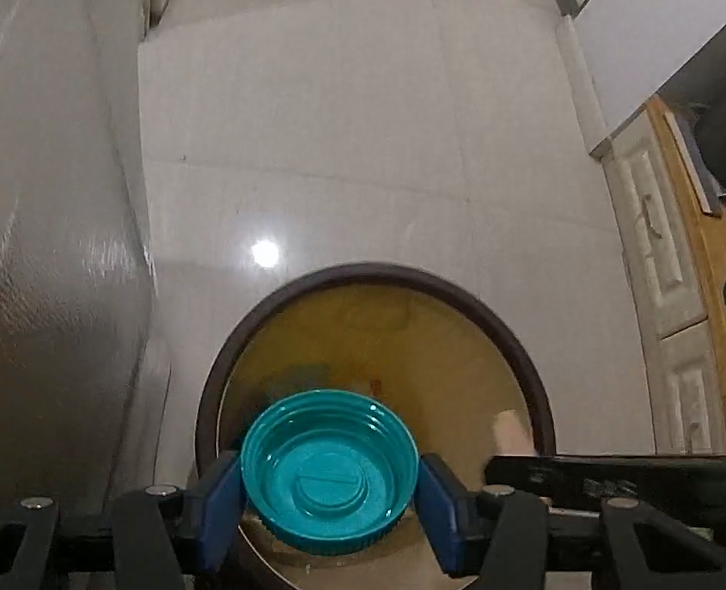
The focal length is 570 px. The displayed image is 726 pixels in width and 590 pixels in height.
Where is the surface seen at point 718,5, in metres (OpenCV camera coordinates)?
(0.731, -0.600, 0.888)

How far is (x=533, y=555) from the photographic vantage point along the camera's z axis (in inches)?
3.13

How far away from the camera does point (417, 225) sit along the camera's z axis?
106.0 cm

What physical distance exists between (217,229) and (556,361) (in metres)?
0.668

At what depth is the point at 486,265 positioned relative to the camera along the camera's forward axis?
1.076m

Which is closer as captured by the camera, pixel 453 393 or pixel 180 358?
pixel 453 393

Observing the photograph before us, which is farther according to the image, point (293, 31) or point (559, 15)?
point (559, 15)

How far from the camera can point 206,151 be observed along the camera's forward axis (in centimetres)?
98.2

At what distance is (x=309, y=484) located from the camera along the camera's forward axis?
0.148m

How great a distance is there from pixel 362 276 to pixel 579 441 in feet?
2.574

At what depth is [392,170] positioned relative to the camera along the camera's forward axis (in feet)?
3.583

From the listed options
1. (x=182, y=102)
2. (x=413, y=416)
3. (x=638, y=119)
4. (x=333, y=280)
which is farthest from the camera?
(x=638, y=119)

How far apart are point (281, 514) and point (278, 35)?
47.08 inches

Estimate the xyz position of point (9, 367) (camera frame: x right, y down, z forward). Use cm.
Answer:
(-12.5, 2.4, 17.3)

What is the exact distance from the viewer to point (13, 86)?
148 mm

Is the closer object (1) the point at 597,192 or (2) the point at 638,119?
(2) the point at 638,119

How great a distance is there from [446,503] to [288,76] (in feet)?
3.668

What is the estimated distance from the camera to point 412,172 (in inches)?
43.54

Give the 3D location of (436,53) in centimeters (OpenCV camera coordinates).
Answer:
(17.9, -57.6, 127.3)

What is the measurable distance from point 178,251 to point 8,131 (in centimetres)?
77.1

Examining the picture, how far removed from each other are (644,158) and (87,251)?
3.891 feet

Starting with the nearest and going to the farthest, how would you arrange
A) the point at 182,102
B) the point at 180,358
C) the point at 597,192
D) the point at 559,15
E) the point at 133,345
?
1. the point at 133,345
2. the point at 180,358
3. the point at 182,102
4. the point at 597,192
5. the point at 559,15

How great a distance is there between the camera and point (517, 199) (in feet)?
3.832
